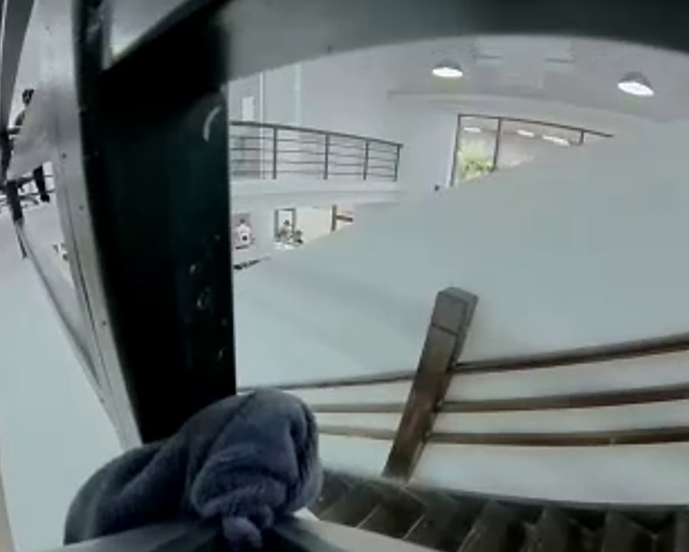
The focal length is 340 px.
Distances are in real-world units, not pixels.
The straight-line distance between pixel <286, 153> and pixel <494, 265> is 508cm.
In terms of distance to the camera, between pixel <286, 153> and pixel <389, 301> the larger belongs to pixel <286, 153>.
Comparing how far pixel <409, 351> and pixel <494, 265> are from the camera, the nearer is pixel <494, 265>.
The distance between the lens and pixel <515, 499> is 136cm.
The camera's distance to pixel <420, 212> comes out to 163cm.
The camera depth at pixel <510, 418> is 144cm.
